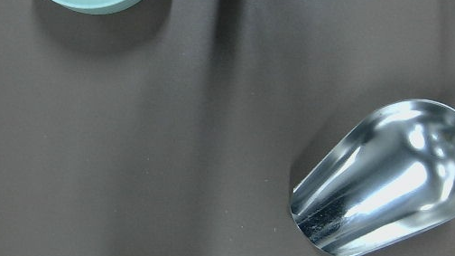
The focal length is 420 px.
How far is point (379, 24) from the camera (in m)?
0.37
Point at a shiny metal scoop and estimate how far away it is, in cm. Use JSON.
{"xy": [391, 182], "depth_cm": 33.2}
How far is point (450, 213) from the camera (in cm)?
31.6
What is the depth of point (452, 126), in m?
0.32
